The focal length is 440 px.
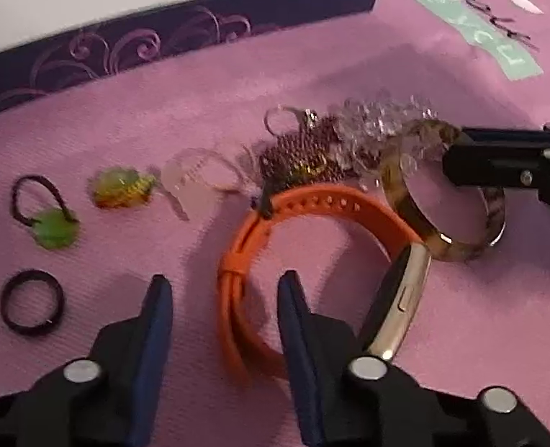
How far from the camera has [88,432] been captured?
64mm

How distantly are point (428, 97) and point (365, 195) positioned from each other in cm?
9.1

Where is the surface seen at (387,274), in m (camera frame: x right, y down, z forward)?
(0.037, 0.017, 0.143)

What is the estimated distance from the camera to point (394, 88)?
0.694ft

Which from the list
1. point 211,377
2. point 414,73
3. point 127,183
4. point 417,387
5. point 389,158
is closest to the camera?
point 417,387

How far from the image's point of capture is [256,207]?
0.153m

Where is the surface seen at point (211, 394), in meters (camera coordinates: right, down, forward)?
(-0.017, 0.050, 0.122)

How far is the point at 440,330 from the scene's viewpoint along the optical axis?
0.145 meters

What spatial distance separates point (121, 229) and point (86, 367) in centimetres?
7.5

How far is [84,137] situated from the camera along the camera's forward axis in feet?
0.530

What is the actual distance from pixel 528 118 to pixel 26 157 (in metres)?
0.258

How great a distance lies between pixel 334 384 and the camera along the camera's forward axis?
8.0 centimetres

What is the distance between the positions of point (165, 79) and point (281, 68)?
0.056m

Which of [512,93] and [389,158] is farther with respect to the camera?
[512,93]

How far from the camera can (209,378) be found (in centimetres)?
12.4

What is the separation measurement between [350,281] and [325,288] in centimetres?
1.0

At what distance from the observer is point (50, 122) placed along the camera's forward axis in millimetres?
163

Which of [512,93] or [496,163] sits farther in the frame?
[512,93]

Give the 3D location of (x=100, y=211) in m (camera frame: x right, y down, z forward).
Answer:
(-0.061, -0.004, 0.146)

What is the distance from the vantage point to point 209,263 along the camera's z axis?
0.145m

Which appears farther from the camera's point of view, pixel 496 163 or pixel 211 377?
pixel 496 163

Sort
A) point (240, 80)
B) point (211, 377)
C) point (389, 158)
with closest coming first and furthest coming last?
point (211, 377) → point (389, 158) → point (240, 80)

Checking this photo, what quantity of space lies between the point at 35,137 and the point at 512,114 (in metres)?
0.243
